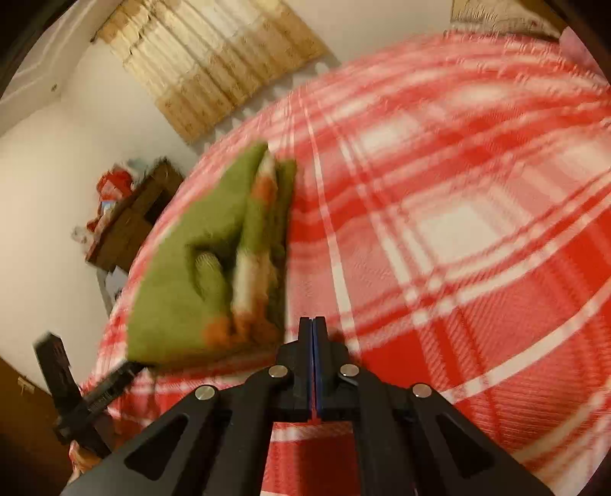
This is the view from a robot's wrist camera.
Along the depth axis, the spot at (134, 154) lies beyond the spot at (429, 132) by 1.592 meters.
Comparing the spot at (427, 85) and the spot at (155, 199), the smaller distance from the camera belongs to the spot at (427, 85).
The estimated depth of the spot at (288, 293) from the camera is 0.157 meters.
The distance between the lens and the spot at (214, 91) is 1.451 meters.
The distance from the camera to the spot at (261, 263) is 0.148 meters.
distance from the spot at (134, 154) to the spot at (261, 263) is roughly 2.652 meters
The actual distance between the spot at (427, 85) and the spot at (288, 293) is close to 0.372 meters.
